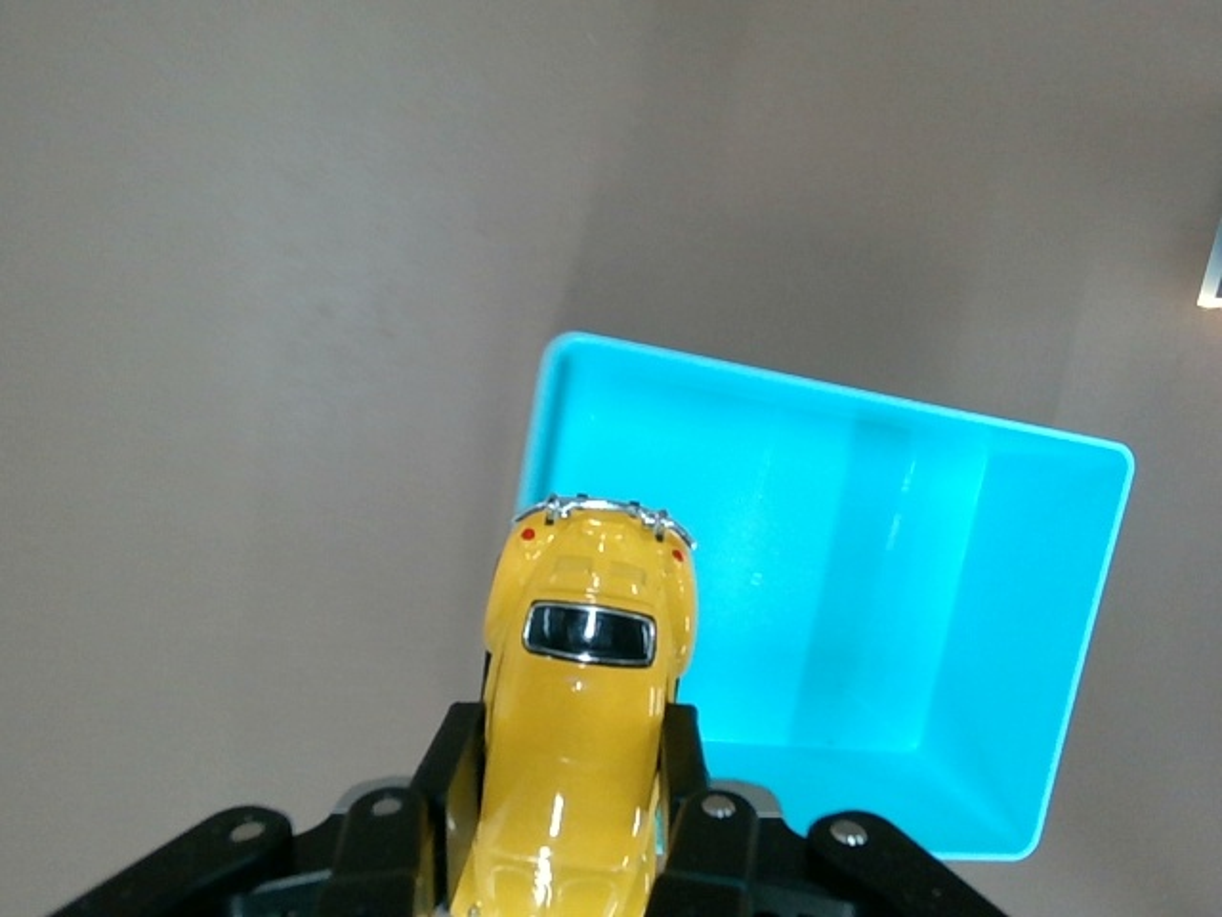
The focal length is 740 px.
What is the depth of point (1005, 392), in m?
0.48
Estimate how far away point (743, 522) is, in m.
0.45
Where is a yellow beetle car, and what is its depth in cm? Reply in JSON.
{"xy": [592, 602], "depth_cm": 14.9}
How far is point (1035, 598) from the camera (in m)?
0.43
